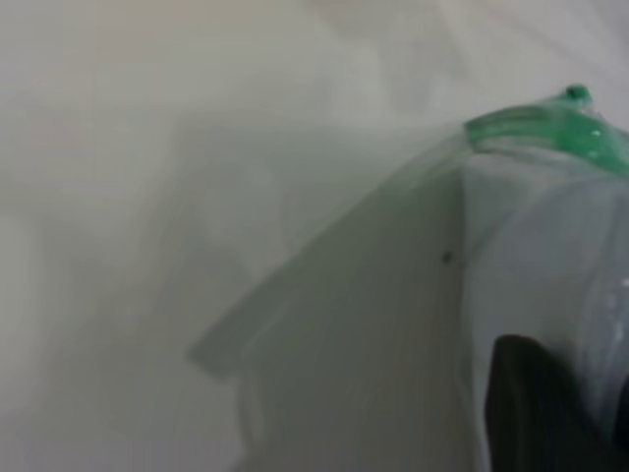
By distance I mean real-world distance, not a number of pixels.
From the point at (116, 393) to the point at (201, 409) it is 2 centimeters.
The point at (127, 410) has a depth from the camera of 14 centimeters.
Relative to the camera, the point at (201, 409) sits at a depth of 15 centimeters.
Measured from the camera, the point at (116, 393) is 14 centimeters away.
